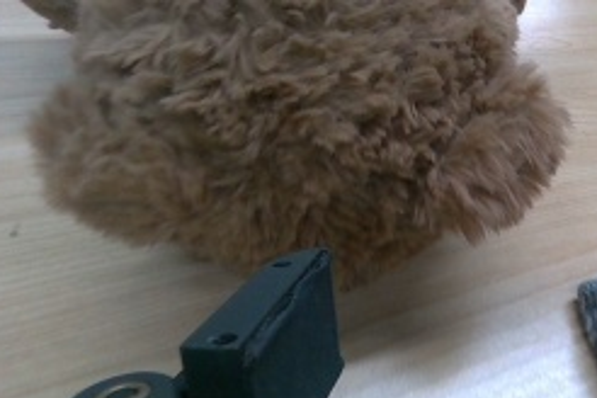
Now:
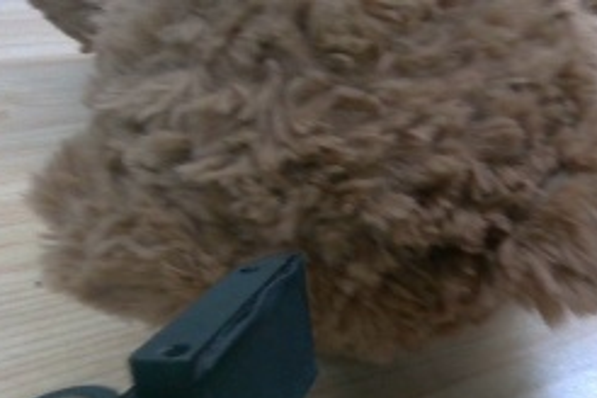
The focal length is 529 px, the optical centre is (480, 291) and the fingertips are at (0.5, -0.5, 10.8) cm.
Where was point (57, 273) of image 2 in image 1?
[56, 188]
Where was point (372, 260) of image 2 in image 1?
[322, 179]
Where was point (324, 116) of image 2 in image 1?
[281, 59]
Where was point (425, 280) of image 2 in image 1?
[367, 202]
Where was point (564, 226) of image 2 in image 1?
[476, 153]
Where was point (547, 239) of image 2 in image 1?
[464, 164]
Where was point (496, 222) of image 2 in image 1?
[423, 152]
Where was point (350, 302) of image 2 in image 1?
[305, 219]
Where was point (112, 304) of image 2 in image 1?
[104, 218]
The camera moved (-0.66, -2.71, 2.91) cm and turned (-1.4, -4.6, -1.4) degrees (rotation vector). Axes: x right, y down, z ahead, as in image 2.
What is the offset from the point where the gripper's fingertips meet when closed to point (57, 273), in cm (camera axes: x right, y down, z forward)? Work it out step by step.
Same point in image 1: (56, 188)
Lens distortion: small
Without the rotation = (56, 188) rotated by (1.4, 4.6, 1.4) degrees = (122, 172)
Disparity in y = 172 - 273 = -101 px
Pixels from centre = 172 - 291 = -119 px
Depth = (focal length * move down - pixels from centre * move ahead) / disparity = (529 * (-2.71) - (-119) * 2.91) / (-101) = (-1433.59 - (-346.29)) / (-101) = -1087.3 / (-101) = 10.8 cm
Right of the camera = (x - centre x) * depth / focal length = (57 - 480) * 10.8 / 529 = -8.6 cm
Down from the camera = (y - centre y) * depth / focal length = (273 - 291) * 10.8 / 529 = -0.4 cm
Offset = (right, down, depth) - fingertips = (-8.6, -0.4, 10.8) - (0.5, -0.5, 10.8) = (-9.1, 0.1, 0.0) cm
Would the fingertips close on that exact spot? no
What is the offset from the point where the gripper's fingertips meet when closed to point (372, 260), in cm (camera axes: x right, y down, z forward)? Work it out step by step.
Same point in image 1: (322, 179)
Lens distortion: small
Without the rotation = (322, 179) rotated by (1.4, 4.6, 1.4) degrees = (369, 165)
Disparity in y = 165 - 260 = -95 px
Pixels from centre = 165 - 291 = -126 px
Depth = (focal length * move down - pixels from centre * move ahead) / disparity = (529 * (-2.71) - (-126) * 2.91) / (-95) = (-1433.59 - (-366.66)) / (-95) = -1066.93 / (-95) = 11.2 cm
Right of the camera = (x - centre x) * depth / focal length = (372 - 480) * 11.2 / 529 = -2.3 cm
Down from the camera = (y - centre y) * depth / focal length = (260 - 291) * 11.2 / 529 = -0.7 cm
Offset = (right, down, depth) - fingertips = (-2.3, -0.7, 11.2) - (0.5, -0.5, 10.8) = (-2.8, -0.2, 0.4) cm
Would the fingertips close on that exact spot? maybe
